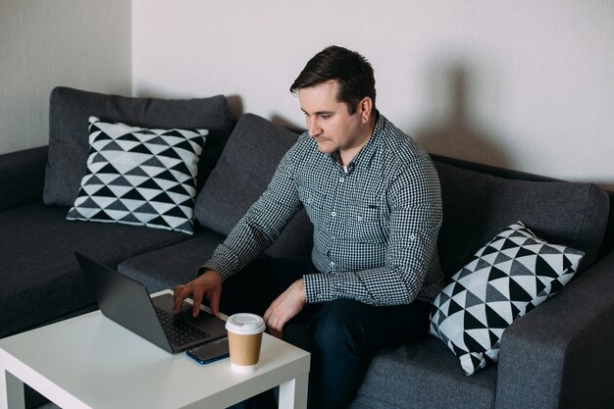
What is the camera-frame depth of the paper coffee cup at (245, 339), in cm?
175.2
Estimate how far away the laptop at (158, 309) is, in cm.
190.2
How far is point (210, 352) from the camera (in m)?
1.825
